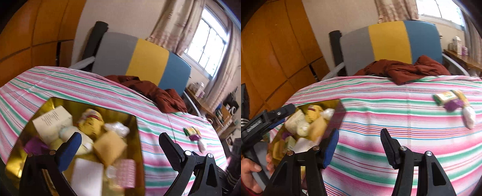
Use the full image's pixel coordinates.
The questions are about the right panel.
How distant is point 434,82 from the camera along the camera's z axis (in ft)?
0.944

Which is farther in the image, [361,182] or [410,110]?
[410,110]

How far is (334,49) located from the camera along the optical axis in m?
1.049

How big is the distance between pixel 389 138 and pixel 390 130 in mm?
124

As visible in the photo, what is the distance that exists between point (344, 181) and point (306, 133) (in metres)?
0.190

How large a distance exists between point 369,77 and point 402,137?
346 millimetres

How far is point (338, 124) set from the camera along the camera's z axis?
0.250 m

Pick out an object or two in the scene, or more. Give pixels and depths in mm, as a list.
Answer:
- striped tablecloth (391, 120): 227 mm
- brown cloth (406, 69): 339 mm
- gold box (337, 108): 255 mm

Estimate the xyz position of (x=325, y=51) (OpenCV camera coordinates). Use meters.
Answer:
(-0.548, -0.882, 1.260)

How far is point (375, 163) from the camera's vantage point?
0.156 metres

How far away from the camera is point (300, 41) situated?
0.857m

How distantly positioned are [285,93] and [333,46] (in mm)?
843

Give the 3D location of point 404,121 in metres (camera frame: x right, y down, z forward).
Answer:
(0.114, 0.042, 0.212)

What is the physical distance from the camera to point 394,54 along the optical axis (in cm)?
75.6

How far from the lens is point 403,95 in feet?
0.941

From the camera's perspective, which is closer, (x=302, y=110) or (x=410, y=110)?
(x=410, y=110)

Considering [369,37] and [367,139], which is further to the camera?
[369,37]

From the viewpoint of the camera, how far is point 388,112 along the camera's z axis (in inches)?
9.93
